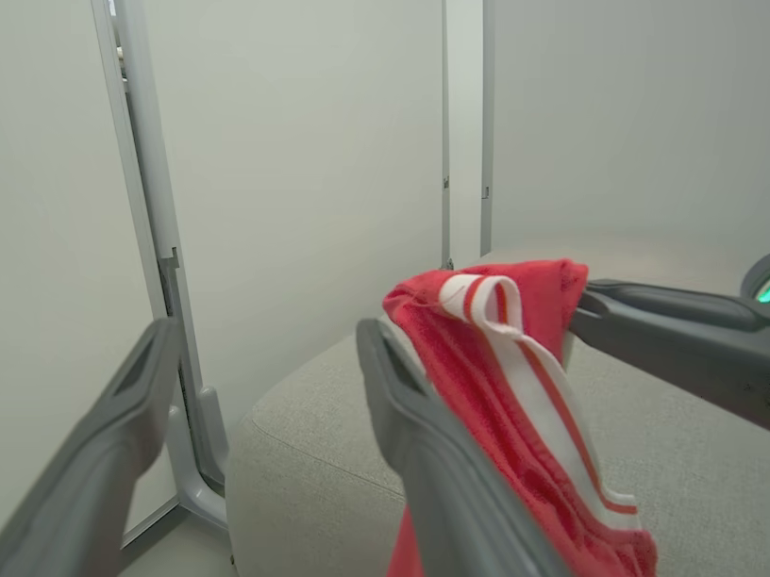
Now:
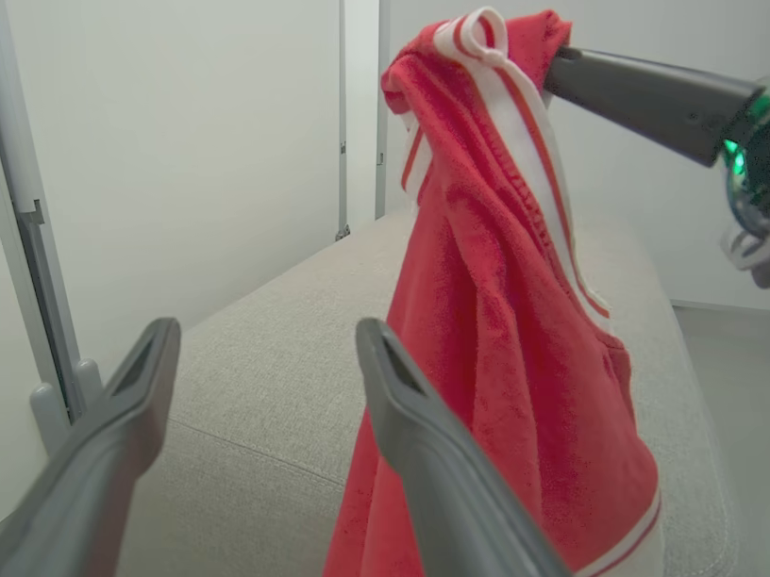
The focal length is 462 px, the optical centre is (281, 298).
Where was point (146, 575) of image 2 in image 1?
out of view
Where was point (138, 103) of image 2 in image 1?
[258, 158]
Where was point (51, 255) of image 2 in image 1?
[184, 294]
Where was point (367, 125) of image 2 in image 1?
[471, 160]
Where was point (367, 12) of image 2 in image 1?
[471, 52]
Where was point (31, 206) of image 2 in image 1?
[169, 252]
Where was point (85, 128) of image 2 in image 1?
[214, 184]
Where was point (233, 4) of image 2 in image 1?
[342, 60]
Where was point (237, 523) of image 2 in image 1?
[355, 549]
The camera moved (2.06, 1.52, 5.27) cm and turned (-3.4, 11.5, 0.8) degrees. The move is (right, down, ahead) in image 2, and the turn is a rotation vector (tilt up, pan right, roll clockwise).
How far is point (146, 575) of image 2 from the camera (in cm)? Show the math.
In image 1: out of view, so can't triangulate
Depth by eye ~ 48.3 cm
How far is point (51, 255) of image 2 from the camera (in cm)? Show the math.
In image 1: (184, 294)
Lens distortion: small
Corrected for the turn = (184, 294) rotated by (3.4, -11.5, -0.8) degrees = (81, 267)
Parallax in x = 81 - 51 = 30 px
Pixels from centre = 81 - 281 = -200 px
Depth = (focal length * move right - pixels from centre * move ahead) / parallax = (462 * 2.06 - (-200) * 5.27) / 30 = (951.72 - (-1054)) / 30 = 2005.72 / 30 = 66.9 cm
